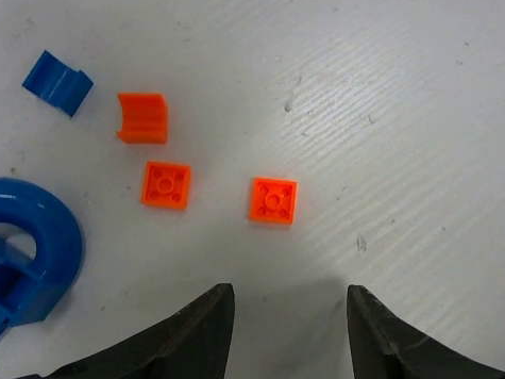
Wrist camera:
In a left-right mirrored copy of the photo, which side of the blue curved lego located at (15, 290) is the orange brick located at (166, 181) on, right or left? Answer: left
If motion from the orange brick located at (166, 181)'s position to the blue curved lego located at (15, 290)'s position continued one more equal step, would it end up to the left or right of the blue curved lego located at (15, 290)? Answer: left
